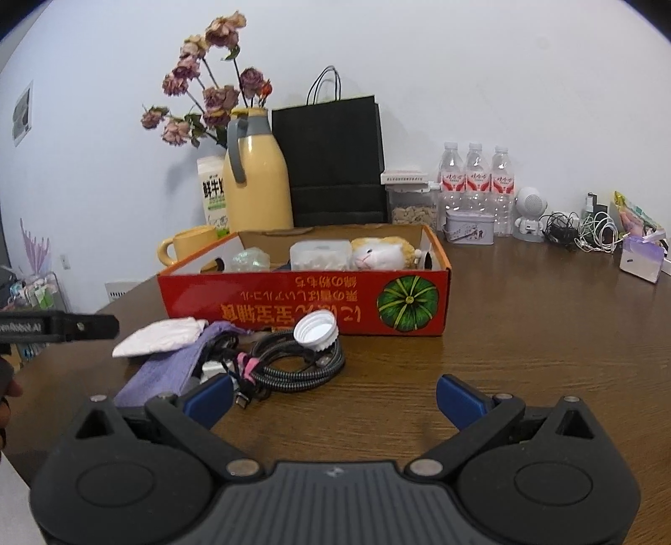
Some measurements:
<question>Is the white bottle cap at pixel 315,331 too wide to be grasped by fingers that can open only to 20 mm?</question>
<answer>yep</answer>
<question>Toward the crinkled translucent bag at pixel 250,259: must the plush toy shift left or right in the frame?</question>
<answer>left</answer>
<question>The white bottle cap at pixel 315,331 is where the crinkled translucent bag at pixel 250,259 needs to go. Does it have to move closer to the camera or farther from the camera?</question>
<answer>closer</answer>
<question>If the white bottle cap at pixel 315,331 had to go to where the plush toy at pixel 384,254 is, what would the move be in the camera's left/right, up/down and forward/back directions?</question>
<answer>right: 77 mm / up: 85 mm / forward: 87 mm</answer>
